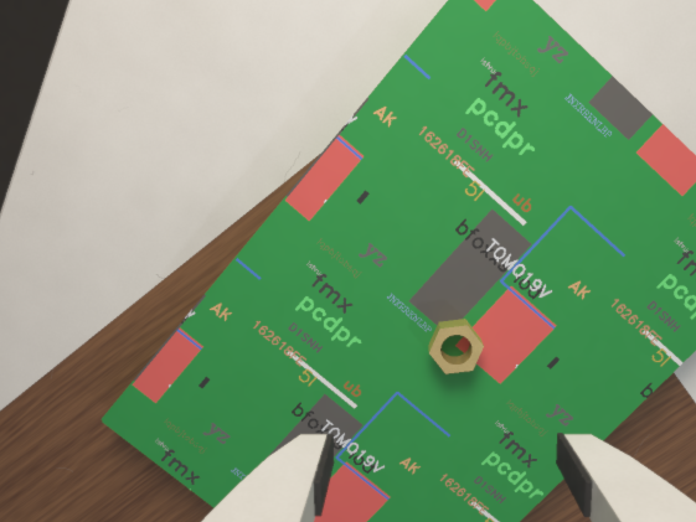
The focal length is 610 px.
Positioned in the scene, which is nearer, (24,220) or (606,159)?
(606,159)

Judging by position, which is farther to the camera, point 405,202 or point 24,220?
point 24,220

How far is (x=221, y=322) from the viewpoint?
10.33 inches

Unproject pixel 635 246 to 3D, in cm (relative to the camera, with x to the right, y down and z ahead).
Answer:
(11.6, -0.6, 23.9)

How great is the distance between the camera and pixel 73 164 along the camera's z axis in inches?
10.82

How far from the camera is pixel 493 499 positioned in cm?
26.4

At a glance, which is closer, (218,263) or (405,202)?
(405,202)

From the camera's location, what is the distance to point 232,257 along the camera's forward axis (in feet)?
0.90

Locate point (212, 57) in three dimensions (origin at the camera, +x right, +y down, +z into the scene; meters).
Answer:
(-0.055, -0.084, 0.261)

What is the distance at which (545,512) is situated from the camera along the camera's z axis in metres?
0.28

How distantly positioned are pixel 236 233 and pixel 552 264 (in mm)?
135

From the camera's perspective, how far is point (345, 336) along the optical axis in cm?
25.8

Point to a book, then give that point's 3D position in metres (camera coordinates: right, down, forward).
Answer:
[431, 233], at (0.034, -0.011, 0.247)

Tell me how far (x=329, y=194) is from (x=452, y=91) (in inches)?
2.47

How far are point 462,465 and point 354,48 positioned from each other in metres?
0.18

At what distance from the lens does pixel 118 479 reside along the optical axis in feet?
0.98

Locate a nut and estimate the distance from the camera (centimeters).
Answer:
(458, 361), 24.8 centimeters

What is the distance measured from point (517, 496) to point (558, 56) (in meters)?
0.18

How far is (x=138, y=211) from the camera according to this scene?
275mm
